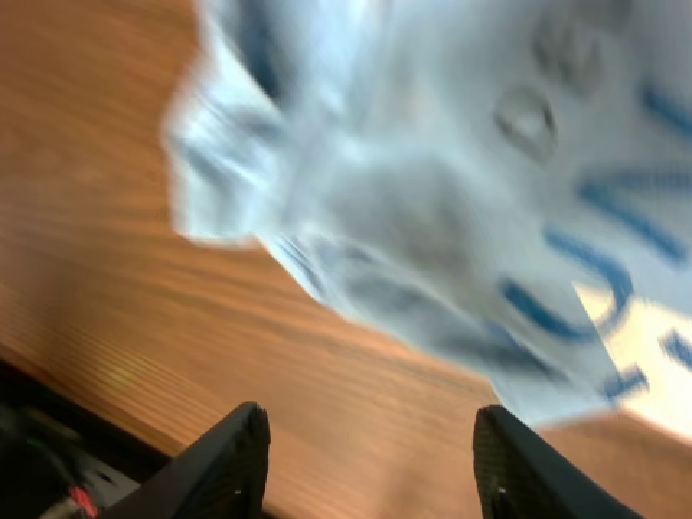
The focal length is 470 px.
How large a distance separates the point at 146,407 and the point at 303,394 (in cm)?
13.8

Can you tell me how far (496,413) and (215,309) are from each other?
0.214m

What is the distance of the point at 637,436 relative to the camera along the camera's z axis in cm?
19.7

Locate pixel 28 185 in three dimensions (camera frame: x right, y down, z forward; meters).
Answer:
(-0.197, -0.046, 0.298)

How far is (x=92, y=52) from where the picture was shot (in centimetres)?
23.8

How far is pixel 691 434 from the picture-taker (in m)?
0.187

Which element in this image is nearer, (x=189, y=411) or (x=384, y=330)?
(x=384, y=330)

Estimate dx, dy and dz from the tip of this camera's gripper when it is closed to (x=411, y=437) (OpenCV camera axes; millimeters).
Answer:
(31, 61, 154)

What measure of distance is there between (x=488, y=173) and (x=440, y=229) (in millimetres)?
31

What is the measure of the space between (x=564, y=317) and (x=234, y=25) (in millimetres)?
185

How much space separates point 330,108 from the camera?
0.196 meters

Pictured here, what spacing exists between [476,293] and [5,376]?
38.2 cm

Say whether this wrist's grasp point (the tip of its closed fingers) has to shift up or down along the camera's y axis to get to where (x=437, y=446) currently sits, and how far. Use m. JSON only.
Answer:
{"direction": "down", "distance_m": 0.064}

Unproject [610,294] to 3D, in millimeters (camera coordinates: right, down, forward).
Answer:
(104, 14, 178)

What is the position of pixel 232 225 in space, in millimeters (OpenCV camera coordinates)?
(-57, -17, 241)

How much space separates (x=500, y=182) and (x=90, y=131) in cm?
21.9

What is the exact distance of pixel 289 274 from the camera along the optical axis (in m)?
0.241

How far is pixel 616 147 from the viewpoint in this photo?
0.522 ft

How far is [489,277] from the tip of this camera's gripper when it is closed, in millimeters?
118

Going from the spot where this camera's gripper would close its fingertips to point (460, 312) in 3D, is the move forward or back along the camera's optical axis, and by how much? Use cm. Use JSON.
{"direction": "forward", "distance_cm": 10.9}

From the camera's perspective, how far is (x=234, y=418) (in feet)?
0.275

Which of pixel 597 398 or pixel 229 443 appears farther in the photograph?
pixel 597 398

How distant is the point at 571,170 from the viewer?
168mm

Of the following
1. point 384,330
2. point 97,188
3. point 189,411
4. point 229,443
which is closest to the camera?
point 229,443

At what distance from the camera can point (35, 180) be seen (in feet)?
0.964

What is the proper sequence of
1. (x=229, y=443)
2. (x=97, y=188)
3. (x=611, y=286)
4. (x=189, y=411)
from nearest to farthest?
(x=229, y=443) < (x=611, y=286) < (x=97, y=188) < (x=189, y=411)

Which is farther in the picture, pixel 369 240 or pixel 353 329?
pixel 353 329
